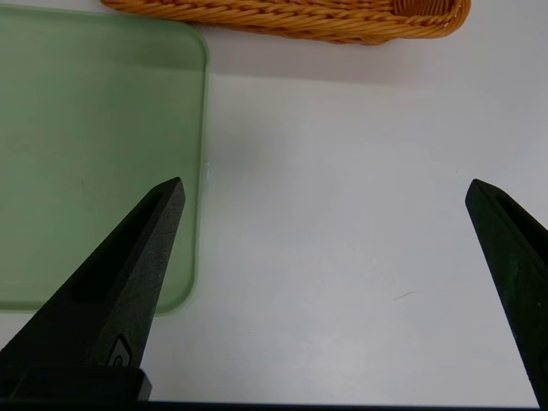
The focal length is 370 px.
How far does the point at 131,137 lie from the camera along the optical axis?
348mm

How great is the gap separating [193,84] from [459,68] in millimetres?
270

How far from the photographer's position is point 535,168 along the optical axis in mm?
370

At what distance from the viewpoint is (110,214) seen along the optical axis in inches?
13.46

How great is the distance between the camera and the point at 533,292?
0.08 m

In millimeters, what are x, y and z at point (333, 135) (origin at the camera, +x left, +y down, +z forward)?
(-59, -69, 360)

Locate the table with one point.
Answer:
[334, 246]

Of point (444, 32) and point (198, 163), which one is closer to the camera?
point (444, 32)

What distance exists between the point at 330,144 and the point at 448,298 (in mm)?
191

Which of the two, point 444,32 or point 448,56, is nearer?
point 444,32

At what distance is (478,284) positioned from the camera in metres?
0.36

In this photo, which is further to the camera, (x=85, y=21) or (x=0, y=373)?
(x=85, y=21)

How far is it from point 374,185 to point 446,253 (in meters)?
0.10

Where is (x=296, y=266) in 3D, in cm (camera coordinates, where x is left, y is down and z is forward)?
(-2.2, 5.7, 34.9)

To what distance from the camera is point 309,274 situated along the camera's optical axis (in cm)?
34.9

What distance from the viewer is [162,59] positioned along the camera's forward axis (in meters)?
0.35

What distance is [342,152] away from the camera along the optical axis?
360 mm

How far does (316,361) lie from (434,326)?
0.12 meters
